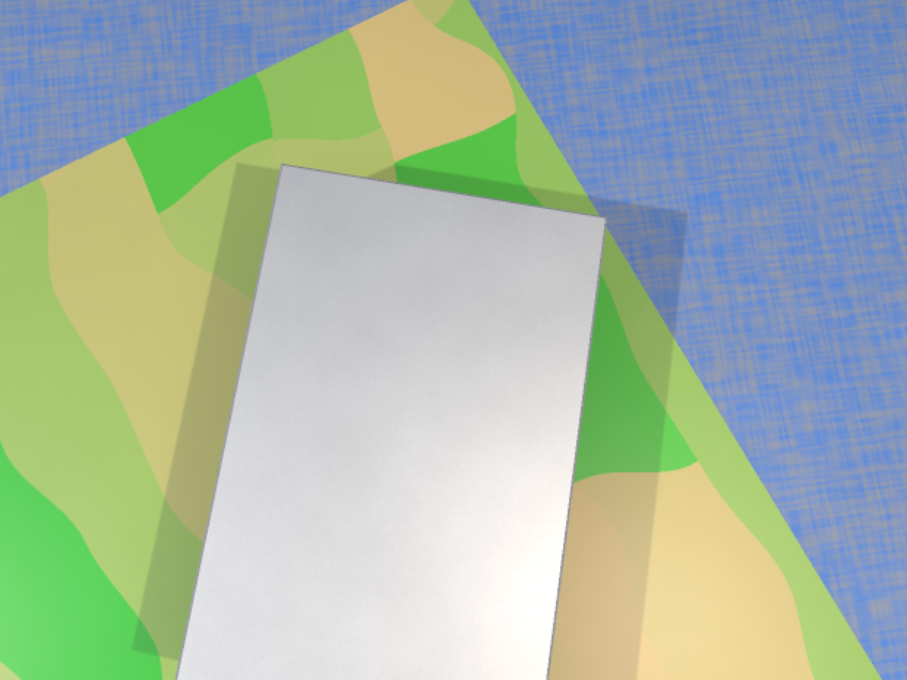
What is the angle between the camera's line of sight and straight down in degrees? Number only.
11

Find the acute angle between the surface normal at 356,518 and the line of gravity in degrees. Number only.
0

